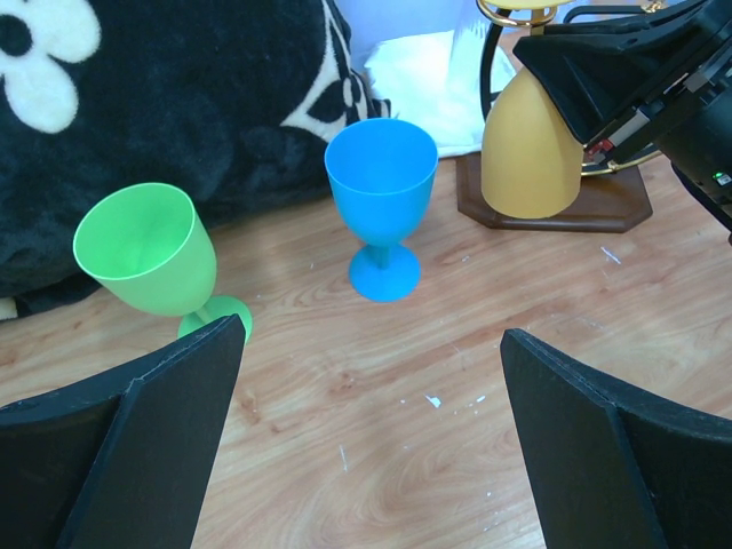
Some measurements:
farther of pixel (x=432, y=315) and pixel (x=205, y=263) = pixel (x=432, y=315)
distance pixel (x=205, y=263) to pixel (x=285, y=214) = 20.2 cm
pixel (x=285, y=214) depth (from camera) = 52.2 cm
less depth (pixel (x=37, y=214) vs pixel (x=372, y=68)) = pixel (x=37, y=214)
